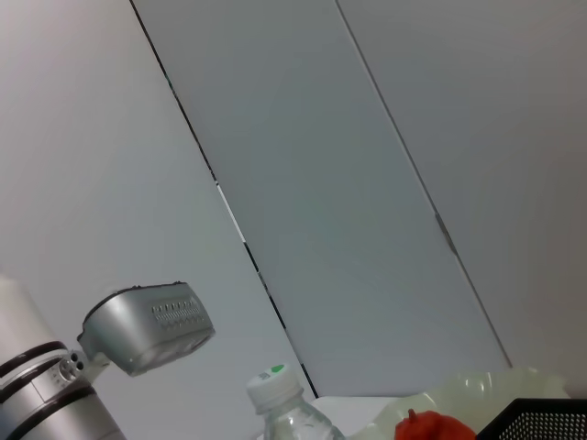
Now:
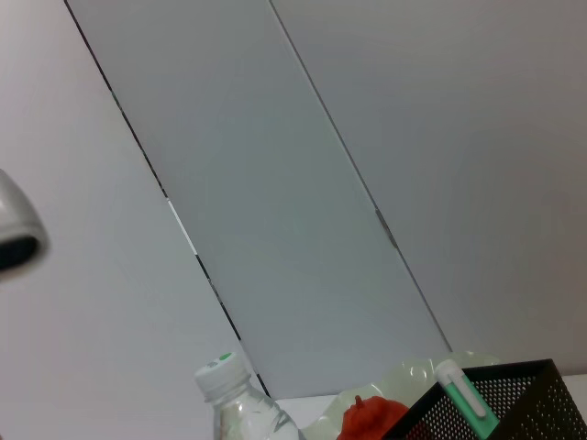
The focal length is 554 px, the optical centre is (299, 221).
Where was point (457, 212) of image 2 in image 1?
[524, 220]
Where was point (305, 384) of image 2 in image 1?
[353, 384]
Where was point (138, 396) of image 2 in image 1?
[187, 385]
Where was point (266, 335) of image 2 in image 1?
[314, 331]
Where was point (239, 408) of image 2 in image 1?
[290, 422]
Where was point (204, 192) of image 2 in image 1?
[257, 185]
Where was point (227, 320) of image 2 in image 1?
[276, 314]
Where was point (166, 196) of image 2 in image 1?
[219, 188]
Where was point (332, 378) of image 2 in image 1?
[381, 380]
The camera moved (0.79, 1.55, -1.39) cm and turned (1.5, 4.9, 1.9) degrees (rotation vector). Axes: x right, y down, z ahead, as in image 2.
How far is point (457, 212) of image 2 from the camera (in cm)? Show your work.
Match in image 1: (524, 220)
Lens distortion: small
With the camera's turn undone = (524, 220) rotated by (-1.5, -4.9, -1.9) degrees = (471, 228)
Disparity in y = 228 - 212 = 16 px
Pixels from centre = 228 - 221 = 7 px
Depth = (focal length * move down - pixels from centre * move ahead) / disparity = (554 * 1.55 - 7 * (-1.39)) / 16 = (858.7 - (-9.73)) / 16 = 868.43 / 16 = 54.3 cm
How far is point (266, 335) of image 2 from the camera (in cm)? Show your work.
Match in image 1: (314, 331)
Lens distortion: small
With the camera's turn undone = (314, 331) rotated by (-1.5, -4.9, -1.9) degrees = (270, 347)
Disparity in y = 347 - 335 = 12 px
Pixels from centre = 347 - 221 = 126 px
Depth = (focal length * move down - pixels from centre * move ahead) / disparity = (554 * 1.55 - 126 * (-1.39)) / 12 = (858.7 - (-175.14)) / 12 = 1033.84 / 12 = 86.2 cm
